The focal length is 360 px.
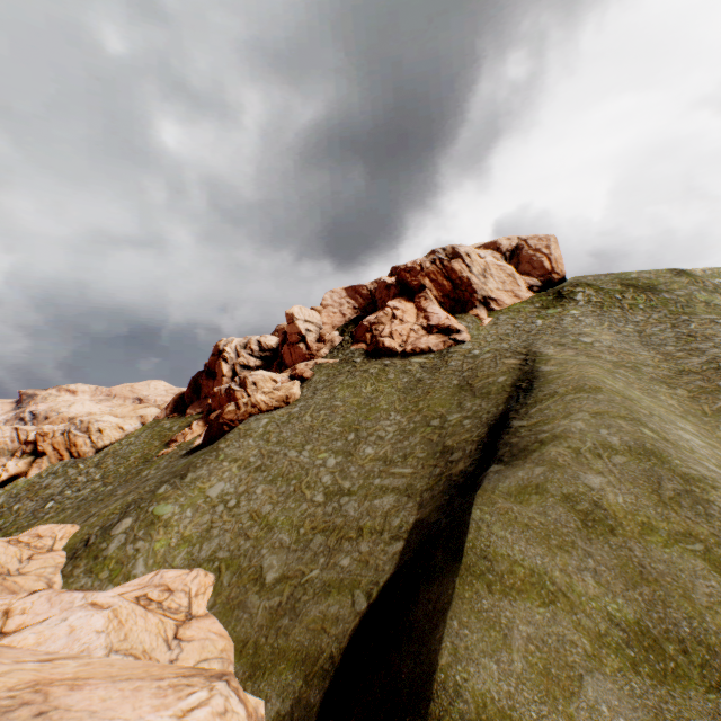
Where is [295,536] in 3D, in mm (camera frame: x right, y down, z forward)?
(-3832, 10431, 21328)

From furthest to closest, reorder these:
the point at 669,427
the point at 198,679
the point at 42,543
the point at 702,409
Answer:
the point at 42,543 → the point at 702,409 → the point at 669,427 → the point at 198,679

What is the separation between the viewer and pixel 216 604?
60.3 ft

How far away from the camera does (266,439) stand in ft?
106

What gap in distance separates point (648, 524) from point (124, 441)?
6299 centimetres

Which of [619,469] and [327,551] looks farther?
[327,551]

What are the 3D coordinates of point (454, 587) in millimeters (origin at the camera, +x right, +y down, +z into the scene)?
(2607, 6292, 9992)

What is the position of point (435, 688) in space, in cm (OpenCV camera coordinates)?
(167, 730, 802)

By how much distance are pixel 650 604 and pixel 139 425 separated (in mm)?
69229

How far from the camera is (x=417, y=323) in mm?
46188

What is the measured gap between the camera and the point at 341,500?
2312 cm

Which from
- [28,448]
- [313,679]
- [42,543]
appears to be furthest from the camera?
[28,448]

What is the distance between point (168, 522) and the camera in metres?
24.6

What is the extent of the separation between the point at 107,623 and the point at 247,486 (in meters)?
13.4

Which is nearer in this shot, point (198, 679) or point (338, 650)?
point (198, 679)

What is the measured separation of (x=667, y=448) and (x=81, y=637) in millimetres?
23044

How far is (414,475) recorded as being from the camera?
22.6 m

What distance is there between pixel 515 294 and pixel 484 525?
45090 mm

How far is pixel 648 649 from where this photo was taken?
832 centimetres

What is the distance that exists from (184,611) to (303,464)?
12073mm

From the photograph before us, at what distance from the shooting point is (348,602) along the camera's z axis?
15398mm

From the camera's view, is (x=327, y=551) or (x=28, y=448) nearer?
(x=327, y=551)

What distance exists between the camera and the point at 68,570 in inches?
882
